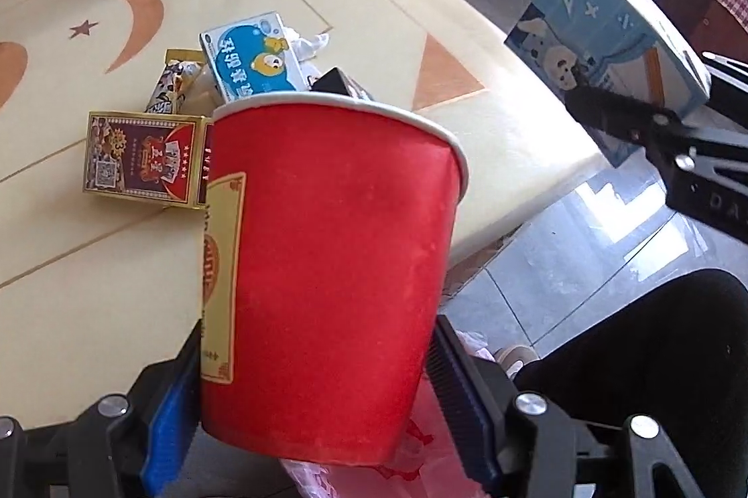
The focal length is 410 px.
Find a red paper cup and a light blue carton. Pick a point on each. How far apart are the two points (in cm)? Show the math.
Red paper cup: at (333, 197), depth ≈ 8.5 cm
Light blue carton: at (590, 27), depth ≈ 12.9 cm
Difference in the image plane ≈ 13.1 cm
Depth difference = 12.9 - 8.5 = 4.4 cm
Distance = sqrt(difference in the image plane^2 + depth difference^2) = sqrt(13.1^2 + 4.4^2) = 13.8 cm
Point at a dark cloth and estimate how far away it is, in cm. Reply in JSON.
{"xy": [657, 363], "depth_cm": 29.4}
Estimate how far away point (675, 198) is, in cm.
10.0
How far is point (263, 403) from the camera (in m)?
0.08
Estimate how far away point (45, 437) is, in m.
0.07
